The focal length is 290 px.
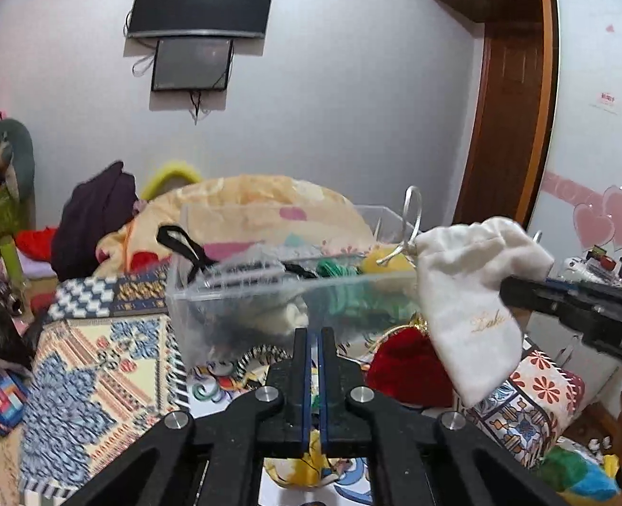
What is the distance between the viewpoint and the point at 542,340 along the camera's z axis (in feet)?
3.449

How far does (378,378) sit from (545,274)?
0.144 metres

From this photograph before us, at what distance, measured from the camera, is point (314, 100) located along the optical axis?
1548 mm

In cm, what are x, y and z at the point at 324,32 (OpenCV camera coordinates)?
(7.3, -129.9, 135.9)

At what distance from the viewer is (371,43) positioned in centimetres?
148.0

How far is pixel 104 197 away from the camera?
2.344 feet

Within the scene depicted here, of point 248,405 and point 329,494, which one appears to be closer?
point 248,405

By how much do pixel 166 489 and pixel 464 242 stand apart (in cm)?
18.4

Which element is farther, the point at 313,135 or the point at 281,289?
the point at 313,135

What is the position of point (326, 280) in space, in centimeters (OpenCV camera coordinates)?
(1.1, 1.9, 20.6)

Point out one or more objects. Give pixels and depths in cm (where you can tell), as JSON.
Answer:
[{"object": "patterned cover", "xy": [91, 374], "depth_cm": 17.4}, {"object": "peach quilt", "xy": [267, 198]}, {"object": "clear plastic bin", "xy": [201, 289]}, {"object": "red velvet pouch", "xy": [406, 369], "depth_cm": 21.6}, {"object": "wardrobe", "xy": [600, 122]}]

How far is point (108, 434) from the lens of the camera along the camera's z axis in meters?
0.136

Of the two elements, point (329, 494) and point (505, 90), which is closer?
point (329, 494)

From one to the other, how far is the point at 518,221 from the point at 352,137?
1113 mm

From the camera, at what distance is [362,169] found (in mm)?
1880

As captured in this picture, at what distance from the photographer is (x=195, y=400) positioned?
181 millimetres

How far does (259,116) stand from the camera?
1.481 metres

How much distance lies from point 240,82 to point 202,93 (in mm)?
215
